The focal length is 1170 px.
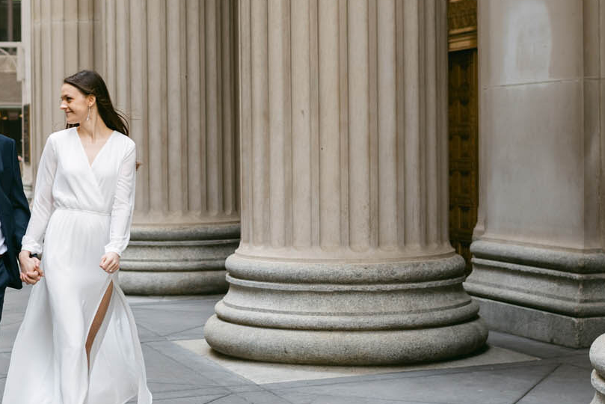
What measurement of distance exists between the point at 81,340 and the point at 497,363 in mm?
4099

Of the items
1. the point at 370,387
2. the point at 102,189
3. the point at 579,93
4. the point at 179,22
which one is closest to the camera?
the point at 102,189

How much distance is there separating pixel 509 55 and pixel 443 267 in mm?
2728

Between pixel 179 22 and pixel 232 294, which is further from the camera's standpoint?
pixel 179 22

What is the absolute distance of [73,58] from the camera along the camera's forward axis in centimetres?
1486

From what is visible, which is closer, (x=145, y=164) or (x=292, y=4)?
(x=292, y=4)

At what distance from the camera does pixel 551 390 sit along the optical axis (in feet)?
26.1

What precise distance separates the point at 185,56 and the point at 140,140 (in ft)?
3.42

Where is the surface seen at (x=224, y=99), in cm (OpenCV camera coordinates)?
(-87, -114, 1300)

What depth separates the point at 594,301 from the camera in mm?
9721

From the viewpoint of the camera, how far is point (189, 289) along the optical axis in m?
12.8

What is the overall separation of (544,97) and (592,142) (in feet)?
2.13

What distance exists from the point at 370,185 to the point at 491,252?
2442mm

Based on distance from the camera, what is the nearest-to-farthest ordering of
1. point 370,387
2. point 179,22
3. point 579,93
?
point 370,387, point 579,93, point 179,22

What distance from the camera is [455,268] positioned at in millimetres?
9046

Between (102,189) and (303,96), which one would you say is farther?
(303,96)

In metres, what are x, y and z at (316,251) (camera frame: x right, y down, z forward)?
(0.10, 0.37, 8.77)

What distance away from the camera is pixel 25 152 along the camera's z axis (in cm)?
2297

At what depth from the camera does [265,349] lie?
8.74 metres

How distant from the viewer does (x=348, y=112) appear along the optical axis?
871 cm

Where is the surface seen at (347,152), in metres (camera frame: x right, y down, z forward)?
(0.33, -0.36, 8.70)

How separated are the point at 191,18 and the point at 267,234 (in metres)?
4.42

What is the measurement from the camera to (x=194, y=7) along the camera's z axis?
1275 cm
